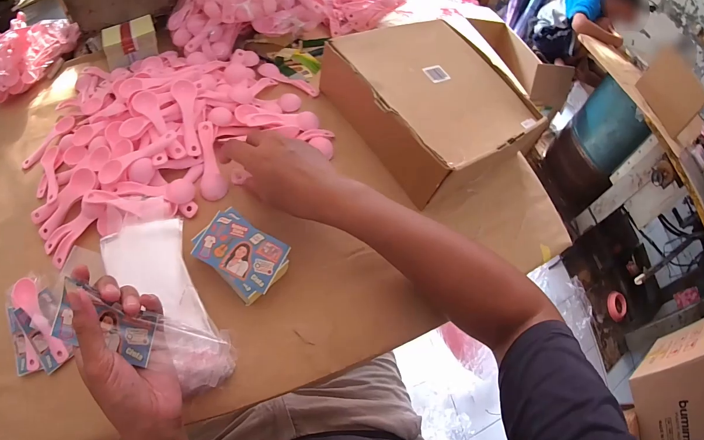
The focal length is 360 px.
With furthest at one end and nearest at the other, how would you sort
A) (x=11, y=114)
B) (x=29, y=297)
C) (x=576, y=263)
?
(x=576, y=263)
(x=11, y=114)
(x=29, y=297)

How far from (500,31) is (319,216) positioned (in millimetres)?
2073

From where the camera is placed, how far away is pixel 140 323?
0.843ft

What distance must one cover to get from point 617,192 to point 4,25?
2425 mm

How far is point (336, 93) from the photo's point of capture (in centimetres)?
52.3

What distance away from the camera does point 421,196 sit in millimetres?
463

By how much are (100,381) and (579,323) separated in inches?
75.35

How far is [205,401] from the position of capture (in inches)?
12.34

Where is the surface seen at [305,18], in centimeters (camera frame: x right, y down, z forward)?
(-6.9, -35.7, 56.1)

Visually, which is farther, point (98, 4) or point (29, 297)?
point (98, 4)

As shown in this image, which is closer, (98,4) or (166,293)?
(166,293)

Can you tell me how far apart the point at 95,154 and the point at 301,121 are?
0.963 feet

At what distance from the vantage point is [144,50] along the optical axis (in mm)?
506

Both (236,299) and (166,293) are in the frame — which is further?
(236,299)

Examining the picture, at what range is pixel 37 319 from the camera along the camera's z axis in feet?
0.92

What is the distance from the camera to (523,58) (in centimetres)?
183.1

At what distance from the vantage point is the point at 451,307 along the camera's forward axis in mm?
371

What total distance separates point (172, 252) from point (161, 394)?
0.17 meters

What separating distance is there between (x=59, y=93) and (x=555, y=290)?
1942 millimetres

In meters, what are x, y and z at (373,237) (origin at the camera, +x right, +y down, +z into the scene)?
(0.022, 0.018, 0.366)

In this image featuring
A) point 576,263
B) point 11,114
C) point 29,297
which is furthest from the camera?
point 576,263

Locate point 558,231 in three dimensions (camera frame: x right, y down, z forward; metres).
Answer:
(0.344, 0.016, 0.522)

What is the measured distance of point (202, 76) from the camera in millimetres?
461
